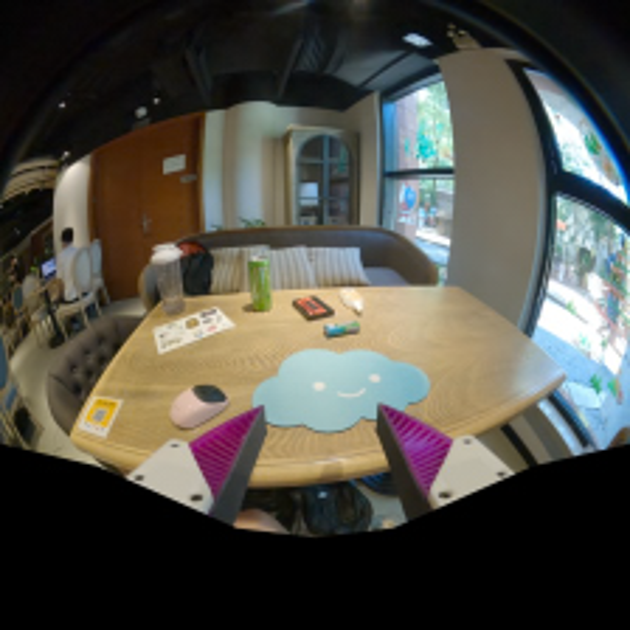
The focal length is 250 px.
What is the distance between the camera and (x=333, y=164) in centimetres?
258.3

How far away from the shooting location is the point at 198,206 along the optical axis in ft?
9.149

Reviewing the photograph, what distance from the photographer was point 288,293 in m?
0.811

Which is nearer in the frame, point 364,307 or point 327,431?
point 327,431

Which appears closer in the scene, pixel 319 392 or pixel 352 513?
pixel 319 392

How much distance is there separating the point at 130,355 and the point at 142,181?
331.7 centimetres

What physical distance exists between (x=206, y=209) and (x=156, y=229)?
32.37 inches

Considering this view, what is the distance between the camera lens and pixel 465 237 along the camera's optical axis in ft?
4.171

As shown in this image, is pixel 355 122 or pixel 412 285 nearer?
pixel 412 285

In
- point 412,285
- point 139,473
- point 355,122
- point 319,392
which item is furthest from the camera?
point 355,122

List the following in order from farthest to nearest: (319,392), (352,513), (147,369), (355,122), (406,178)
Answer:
1. (355,122)
2. (406,178)
3. (352,513)
4. (147,369)
5. (319,392)

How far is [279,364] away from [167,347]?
29.7cm

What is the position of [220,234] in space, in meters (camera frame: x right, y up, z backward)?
(-0.710, 0.597, -1.687)

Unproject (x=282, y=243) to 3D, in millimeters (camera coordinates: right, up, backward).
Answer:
(-235, 511, -1710)

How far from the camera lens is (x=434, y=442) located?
0.096 m

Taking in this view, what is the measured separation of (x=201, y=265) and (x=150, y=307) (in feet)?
1.440

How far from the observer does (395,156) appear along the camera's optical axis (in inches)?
84.37

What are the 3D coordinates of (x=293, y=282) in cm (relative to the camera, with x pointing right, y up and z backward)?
(-12.4, 18.4, -141.5)

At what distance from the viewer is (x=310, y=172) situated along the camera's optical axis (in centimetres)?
257.6

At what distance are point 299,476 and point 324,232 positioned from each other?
1.662 meters

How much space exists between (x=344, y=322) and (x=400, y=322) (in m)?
0.154

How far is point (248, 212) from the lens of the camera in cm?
284.1

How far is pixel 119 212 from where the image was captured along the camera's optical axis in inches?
93.91
